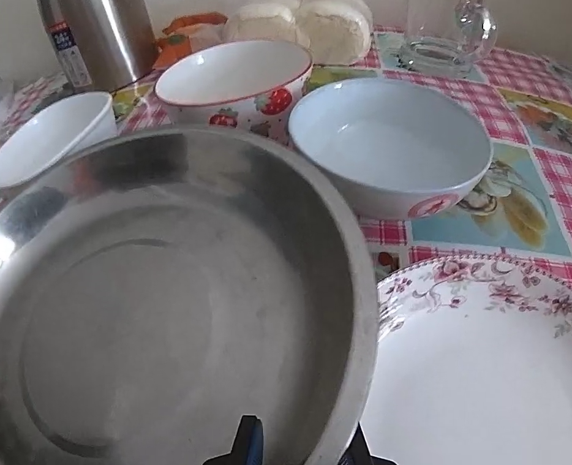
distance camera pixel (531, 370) 149mm
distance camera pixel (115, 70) 403mm
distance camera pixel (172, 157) 198mm
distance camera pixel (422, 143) 225mm
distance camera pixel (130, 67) 412mm
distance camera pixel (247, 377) 138mm
